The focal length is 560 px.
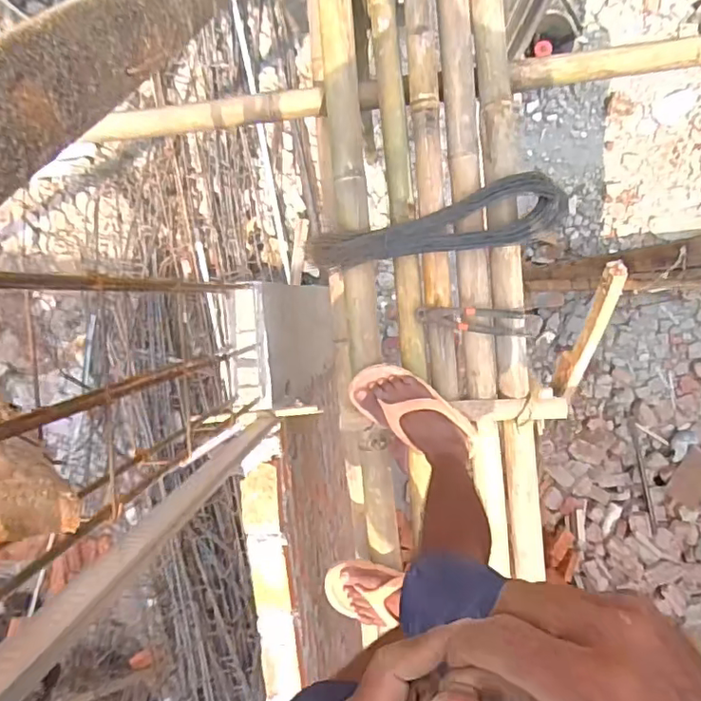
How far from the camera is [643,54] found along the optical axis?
995 millimetres

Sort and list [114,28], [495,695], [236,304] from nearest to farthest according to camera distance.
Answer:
[495,695] < [114,28] < [236,304]

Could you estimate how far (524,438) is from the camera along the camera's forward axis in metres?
1.043

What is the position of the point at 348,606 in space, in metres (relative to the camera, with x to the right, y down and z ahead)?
(-0.004, 0.482, 1.057)

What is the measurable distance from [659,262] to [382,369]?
799 mm

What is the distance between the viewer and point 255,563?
118.3 cm

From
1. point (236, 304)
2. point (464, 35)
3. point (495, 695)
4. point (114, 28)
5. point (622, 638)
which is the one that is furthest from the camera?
point (236, 304)

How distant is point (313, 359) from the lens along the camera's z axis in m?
1.823

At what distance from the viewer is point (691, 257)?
1.161m

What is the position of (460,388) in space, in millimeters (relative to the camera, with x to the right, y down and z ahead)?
(204, 70, 1045)

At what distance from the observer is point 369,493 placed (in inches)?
42.28

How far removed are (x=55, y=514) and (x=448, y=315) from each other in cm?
76.6

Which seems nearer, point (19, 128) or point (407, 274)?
point (19, 128)

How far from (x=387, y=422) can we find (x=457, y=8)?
717 mm

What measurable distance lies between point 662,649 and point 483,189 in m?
0.848

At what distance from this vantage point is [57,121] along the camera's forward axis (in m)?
0.286

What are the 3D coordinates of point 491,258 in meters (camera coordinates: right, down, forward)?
(0.254, -0.165, 1.009)

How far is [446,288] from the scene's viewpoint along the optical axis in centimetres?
102.0

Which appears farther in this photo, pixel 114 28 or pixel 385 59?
pixel 385 59

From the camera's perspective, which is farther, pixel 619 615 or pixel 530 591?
pixel 530 591

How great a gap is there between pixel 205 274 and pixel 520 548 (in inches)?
86.07

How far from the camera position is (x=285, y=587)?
1.183 meters

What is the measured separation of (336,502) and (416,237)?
1.057 metres
